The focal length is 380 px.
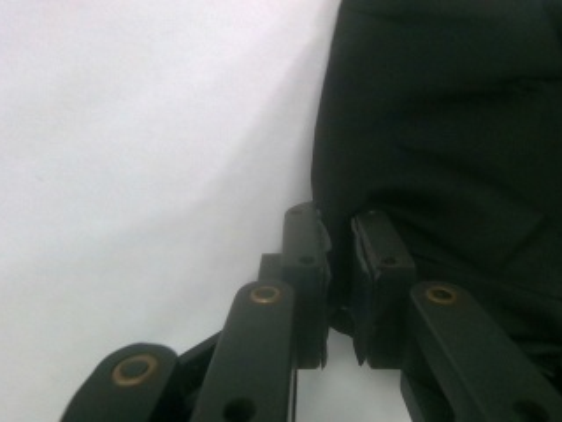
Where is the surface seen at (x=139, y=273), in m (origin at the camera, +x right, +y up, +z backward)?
(-0.042, -0.018, -0.114)

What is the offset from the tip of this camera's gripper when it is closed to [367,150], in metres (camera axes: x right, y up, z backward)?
(0.016, 0.028, -0.017)

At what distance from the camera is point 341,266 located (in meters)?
0.097

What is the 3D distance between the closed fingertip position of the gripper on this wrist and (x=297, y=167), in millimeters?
32

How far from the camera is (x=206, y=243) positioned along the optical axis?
0.122 metres

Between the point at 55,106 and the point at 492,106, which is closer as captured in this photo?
the point at 55,106

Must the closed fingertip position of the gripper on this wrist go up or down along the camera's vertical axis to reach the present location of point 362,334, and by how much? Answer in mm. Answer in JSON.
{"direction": "down", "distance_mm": 19}

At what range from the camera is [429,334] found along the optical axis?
63 mm

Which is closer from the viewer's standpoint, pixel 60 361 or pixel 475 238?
pixel 60 361

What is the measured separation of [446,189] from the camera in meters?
0.134

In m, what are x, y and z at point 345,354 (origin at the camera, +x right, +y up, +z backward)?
(0.021, -0.046, -0.121)

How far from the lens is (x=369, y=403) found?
4.81 inches

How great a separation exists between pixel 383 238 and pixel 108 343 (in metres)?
0.080

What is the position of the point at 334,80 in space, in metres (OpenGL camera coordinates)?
(0.020, 0.049, -0.142)

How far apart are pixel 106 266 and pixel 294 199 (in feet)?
0.203

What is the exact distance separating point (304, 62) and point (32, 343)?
129mm

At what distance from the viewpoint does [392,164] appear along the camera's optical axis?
0.427 ft

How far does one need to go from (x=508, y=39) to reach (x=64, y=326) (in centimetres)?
21.4

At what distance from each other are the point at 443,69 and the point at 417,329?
0.133 meters

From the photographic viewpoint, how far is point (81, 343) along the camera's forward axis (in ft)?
0.346

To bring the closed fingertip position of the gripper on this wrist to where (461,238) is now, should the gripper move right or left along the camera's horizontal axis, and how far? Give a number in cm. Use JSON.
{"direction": "right", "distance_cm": 4.9}

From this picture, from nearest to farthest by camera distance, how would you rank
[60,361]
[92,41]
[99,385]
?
[99,385], [60,361], [92,41]

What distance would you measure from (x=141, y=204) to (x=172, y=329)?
39mm

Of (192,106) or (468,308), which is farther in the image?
(192,106)

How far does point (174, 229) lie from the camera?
0.120m

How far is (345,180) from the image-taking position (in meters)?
0.119

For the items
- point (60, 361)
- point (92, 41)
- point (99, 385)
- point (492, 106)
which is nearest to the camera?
point (99, 385)
